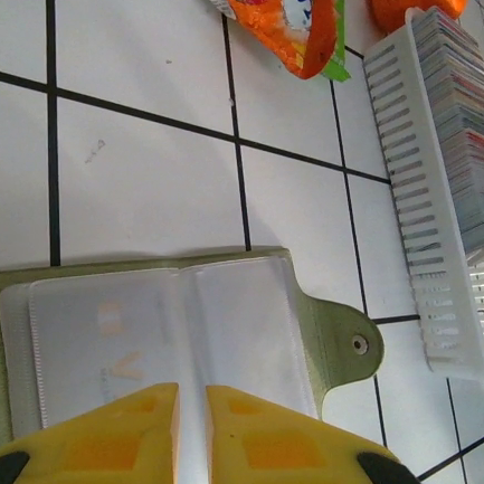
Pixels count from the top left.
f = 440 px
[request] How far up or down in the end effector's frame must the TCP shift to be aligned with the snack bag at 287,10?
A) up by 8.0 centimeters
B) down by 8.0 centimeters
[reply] A
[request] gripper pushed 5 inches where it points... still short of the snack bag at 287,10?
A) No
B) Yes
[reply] B
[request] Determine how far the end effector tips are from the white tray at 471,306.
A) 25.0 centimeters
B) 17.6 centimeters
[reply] A
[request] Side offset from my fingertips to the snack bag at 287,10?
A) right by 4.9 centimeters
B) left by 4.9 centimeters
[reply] A
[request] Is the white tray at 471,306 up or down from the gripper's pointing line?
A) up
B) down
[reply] B
